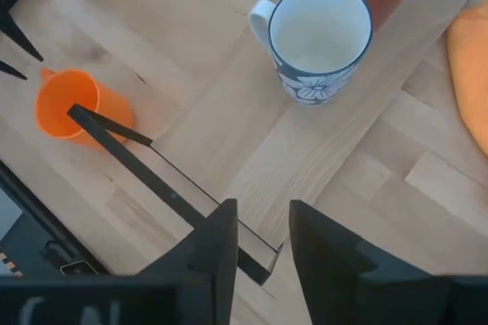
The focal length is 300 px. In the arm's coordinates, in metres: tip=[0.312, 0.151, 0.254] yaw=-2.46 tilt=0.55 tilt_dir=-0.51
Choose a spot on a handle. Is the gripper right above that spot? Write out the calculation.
Handle: at (261, 13)
Where the gripper would land: (298, 208)
Gap right in the picture ≈ -0.022 m
Gap up in the picture ≈ 0.173 m
Picture right, in the arm's axes = (cos(yaw), sin(yaw)) = (cos(-2.46), sin(-2.46)) = (-0.777, -0.630)
Picture up, in the arm's axes = (-sin(yaw), cos(yaw)) = (0.630, -0.777)
Move = gap right * picture right + gap up * picture up = -0.022 * (-0.777, -0.630) + 0.173 * (0.630, -0.777) = (0.126, -0.121) m
Target = tip + move = (0.312, 0.151) + (0.126, -0.121) = (0.438, 0.030) m
Distance to move = sqrt(0.126^2 + (-0.121)^2) = 0.175 m
Lined up (within 0.02 m)? 0.175 >= 0.02, so no
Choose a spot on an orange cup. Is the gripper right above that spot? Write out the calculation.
Orange cup: at (70, 87)
Where the gripper would land: (298, 208)
Gap right in the picture ≈ -0.275 m
Gap up in the picture ≈ 0.151 m
Picture right, in the arm's axes = (cos(yaw), sin(yaw)) = (cos(-2.46), sin(-2.46)) = (-0.777, -0.630)
Picture up, in the arm's axes = (-sin(yaw), cos(yaw)) = (0.630, -0.777)
Move = gap right * picture right + gap up * picture up = -0.275 * (-0.777, -0.630) + 0.151 * (0.630, -0.777) = (0.309, 0.056) m
Target = tip + move = (0.312, 0.151) + (0.309, 0.056) = (0.621, 0.207) m
Distance to move = sqrt(0.309^2 + 0.056^2) = 0.314 m
Lined up (within 0.02 m)? 0.314 >= 0.02, so no
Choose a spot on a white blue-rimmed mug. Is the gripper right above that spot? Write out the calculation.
White blue-rimmed mug: at (313, 32)
Where the gripper would land: (298, 208)
Gap right in the picture ≈ 0.022 m
Gap up in the picture ≈ 0.147 m
Picture right, in the arm's axes = (cos(yaw), sin(yaw)) = (cos(-2.46), sin(-2.46)) = (-0.777, -0.630)
Picture up, in the arm's axes = (-sin(yaw), cos(yaw)) = (0.630, -0.777)
Move = gap right * picture right + gap up * picture up = 0.022 * (-0.777, -0.630) + 0.147 * (0.630, -0.777) = (0.076, -0.128) m
Target = tip + move = (0.312, 0.151) + (0.076, -0.128) = (0.388, 0.023) m
Distance to move = sqrt(0.076^2 + (-0.128)^2) = 0.149 m
Lined up (within 0.02 m)? 0.149 >= 0.02, so no
